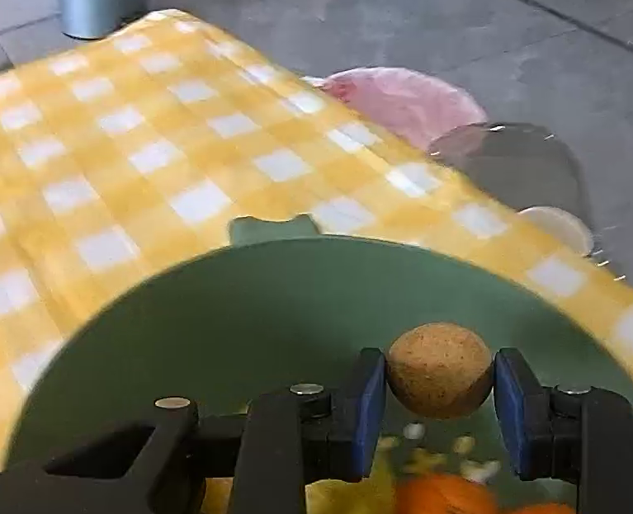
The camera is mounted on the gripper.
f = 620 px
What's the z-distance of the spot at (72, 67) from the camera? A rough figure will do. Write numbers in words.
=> four hundred fifty millimetres
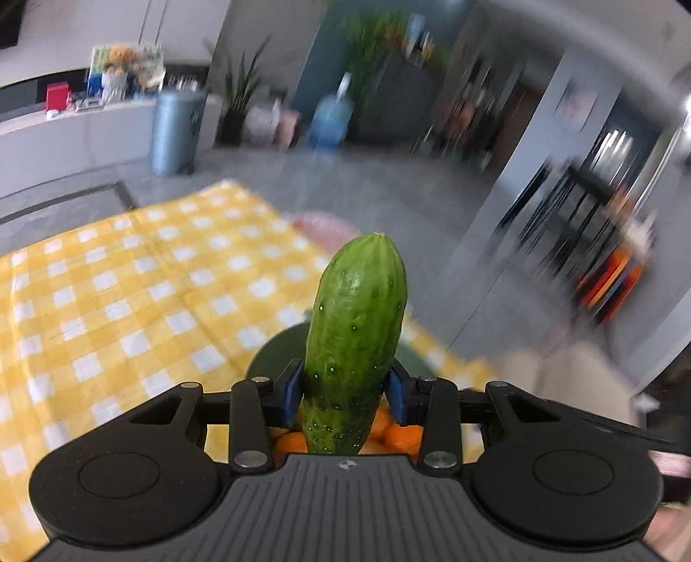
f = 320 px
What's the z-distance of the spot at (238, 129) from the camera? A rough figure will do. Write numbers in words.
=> one thousand six hundred ninety-eight millimetres
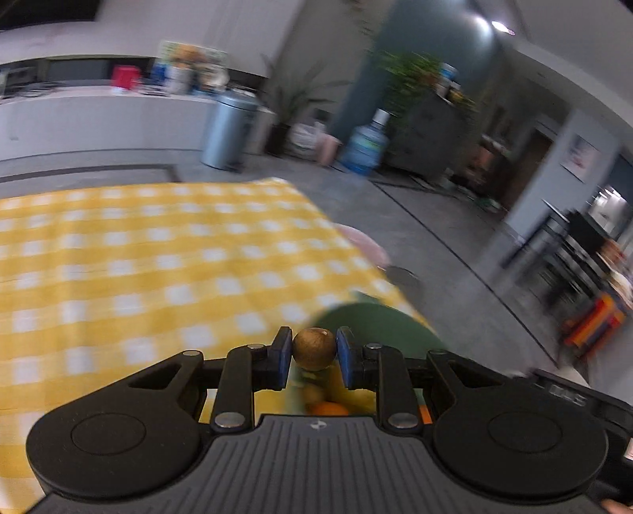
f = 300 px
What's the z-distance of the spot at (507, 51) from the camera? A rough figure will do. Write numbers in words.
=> two thousand five hundred thirty millimetres
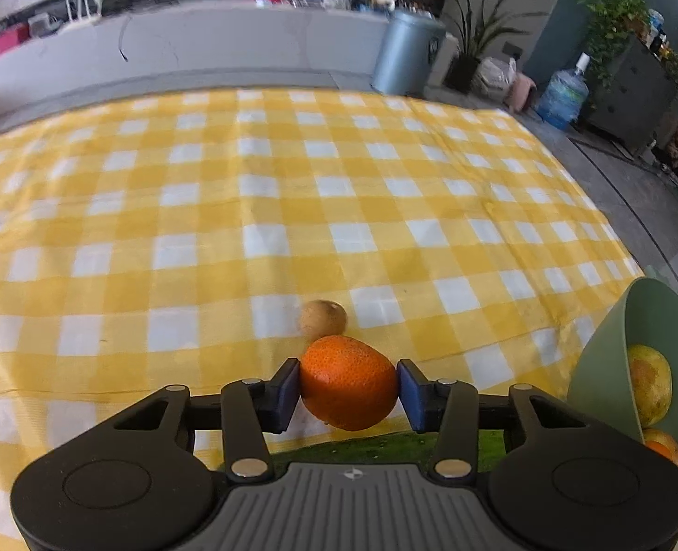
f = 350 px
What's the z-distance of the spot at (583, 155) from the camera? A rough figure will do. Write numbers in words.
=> one thousand six hundred fifty-six millimetres
